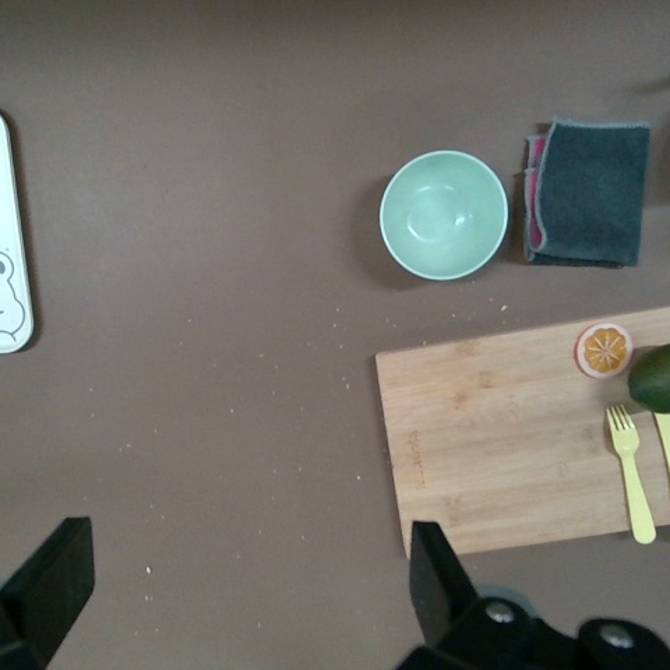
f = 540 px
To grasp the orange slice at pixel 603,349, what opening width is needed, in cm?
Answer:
5.8 cm.
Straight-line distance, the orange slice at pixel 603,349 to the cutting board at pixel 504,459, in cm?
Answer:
15.3 cm.
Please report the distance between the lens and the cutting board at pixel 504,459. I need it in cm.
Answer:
57.9 cm.
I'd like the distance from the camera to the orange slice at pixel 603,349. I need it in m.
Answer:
0.553 m.
